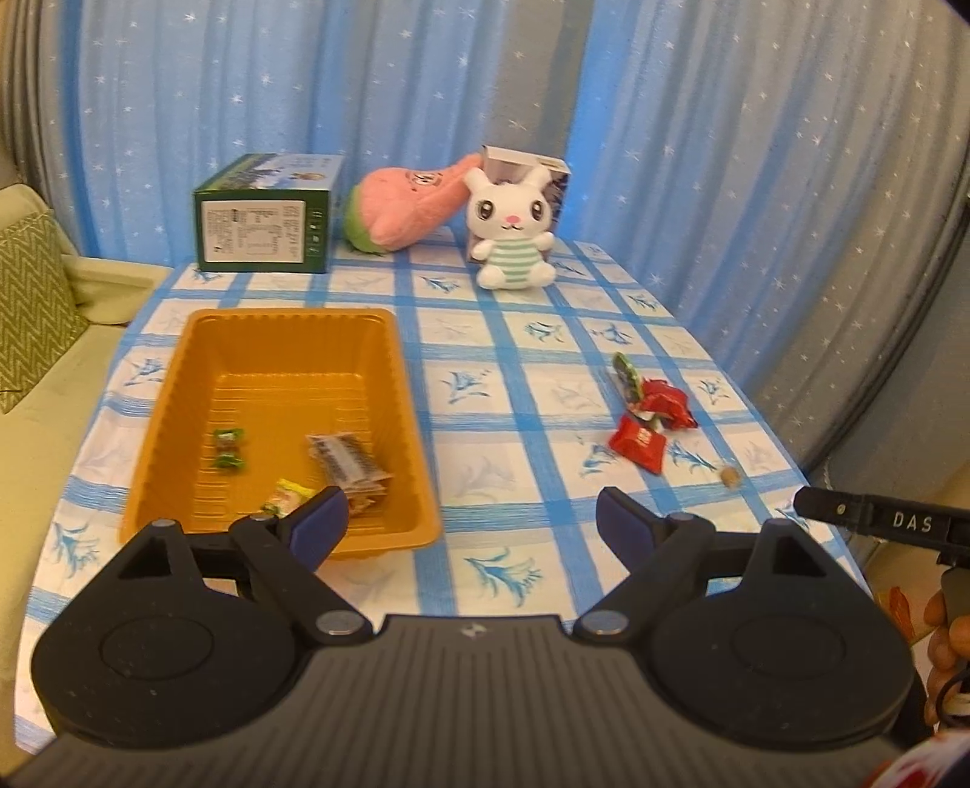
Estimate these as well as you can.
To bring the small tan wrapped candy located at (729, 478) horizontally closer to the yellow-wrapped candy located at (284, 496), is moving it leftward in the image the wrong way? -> No
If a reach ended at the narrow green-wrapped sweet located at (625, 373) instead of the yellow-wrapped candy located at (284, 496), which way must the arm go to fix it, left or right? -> Left
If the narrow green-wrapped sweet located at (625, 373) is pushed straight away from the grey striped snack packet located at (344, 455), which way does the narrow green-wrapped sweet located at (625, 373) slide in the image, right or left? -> Right
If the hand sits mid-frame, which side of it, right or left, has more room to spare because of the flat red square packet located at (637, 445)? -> Left
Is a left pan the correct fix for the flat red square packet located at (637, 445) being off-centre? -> No
